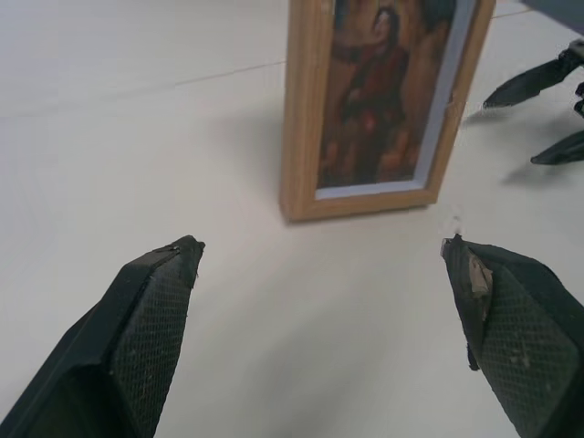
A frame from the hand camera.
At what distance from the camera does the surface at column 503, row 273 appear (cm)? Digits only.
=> 7.4
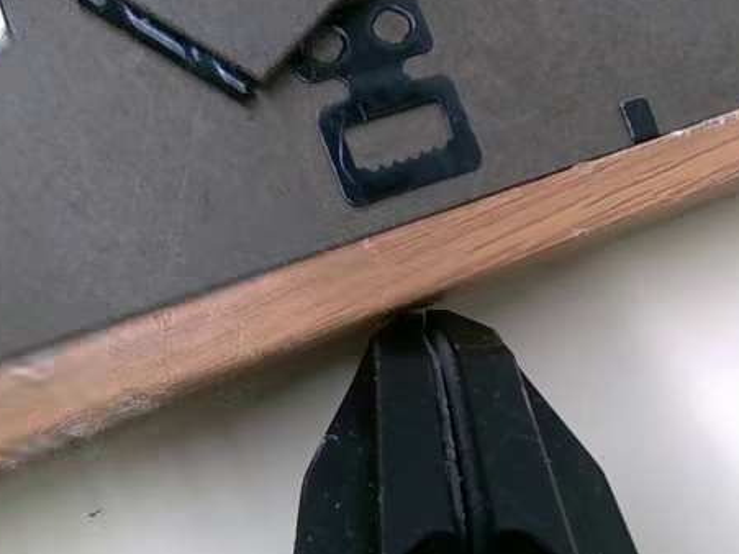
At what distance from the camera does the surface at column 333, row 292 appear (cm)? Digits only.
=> 8.2
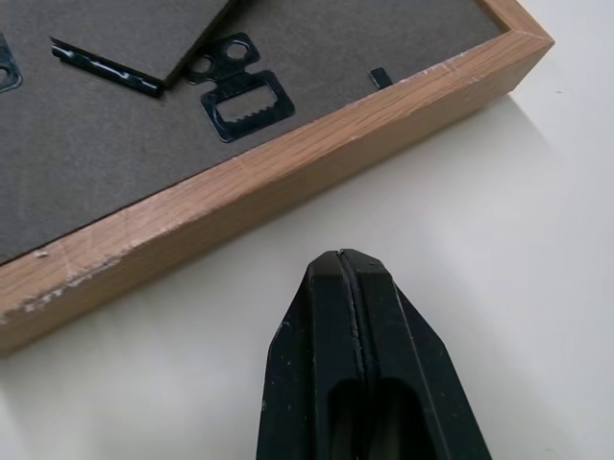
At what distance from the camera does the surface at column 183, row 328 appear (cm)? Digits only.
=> 10.2
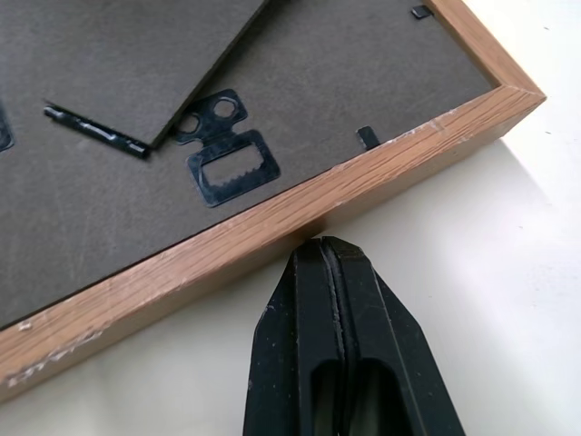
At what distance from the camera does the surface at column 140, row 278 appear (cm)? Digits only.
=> 7.7
